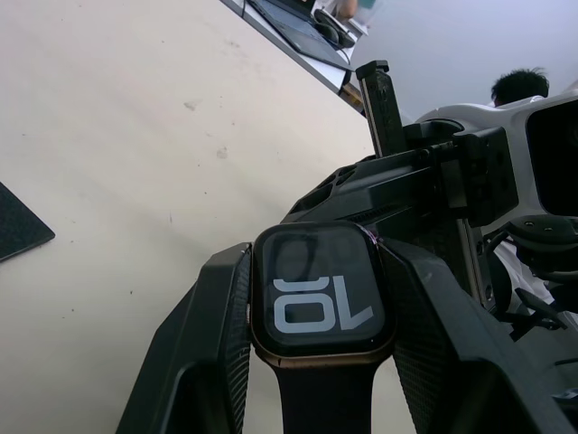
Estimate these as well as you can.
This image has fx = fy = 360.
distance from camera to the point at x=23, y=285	0.140 metres
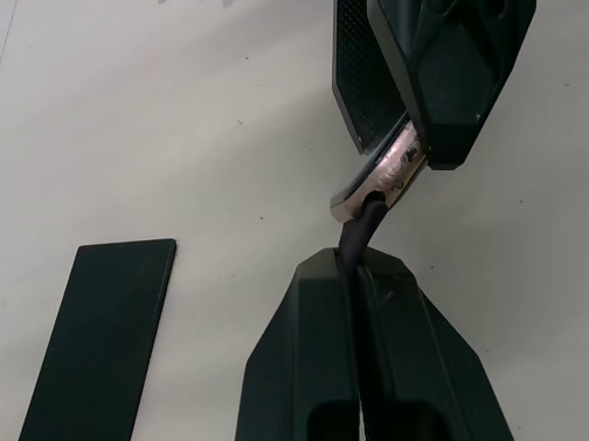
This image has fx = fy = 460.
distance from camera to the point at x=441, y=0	0.075 metres
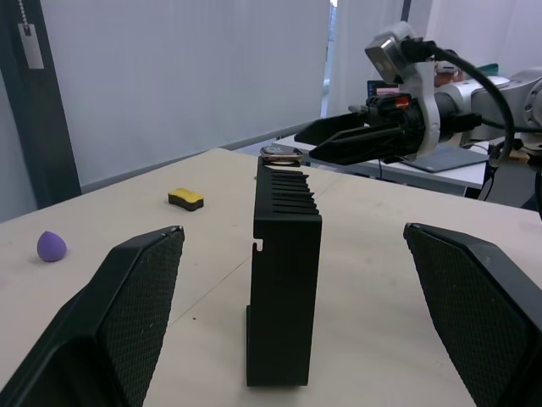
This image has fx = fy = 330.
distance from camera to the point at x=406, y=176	1.002 metres
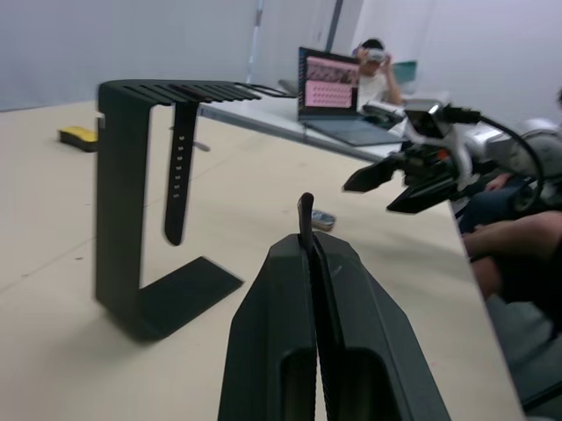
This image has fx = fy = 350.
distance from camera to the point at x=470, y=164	0.363 metres
